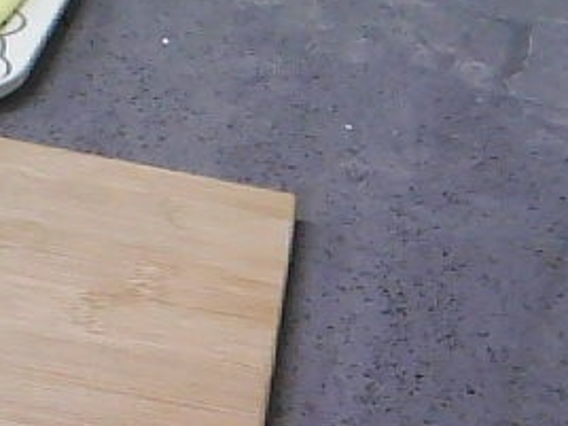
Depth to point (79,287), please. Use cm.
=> Looking through the camera, point (79,287) is about 38.8 centimeters away.
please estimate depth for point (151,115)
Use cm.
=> From the viewpoint of this photo, point (151,115) is 51.9 centimeters away.
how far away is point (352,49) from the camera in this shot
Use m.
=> From the viewpoint of this photo, point (352,49) is 0.613 meters away.
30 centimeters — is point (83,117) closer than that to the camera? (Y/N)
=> N
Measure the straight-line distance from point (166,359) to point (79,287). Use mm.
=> The 3D distance between point (166,359) and point (79,287) comes to 47 millimeters.
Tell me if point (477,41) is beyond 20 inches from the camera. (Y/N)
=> Y
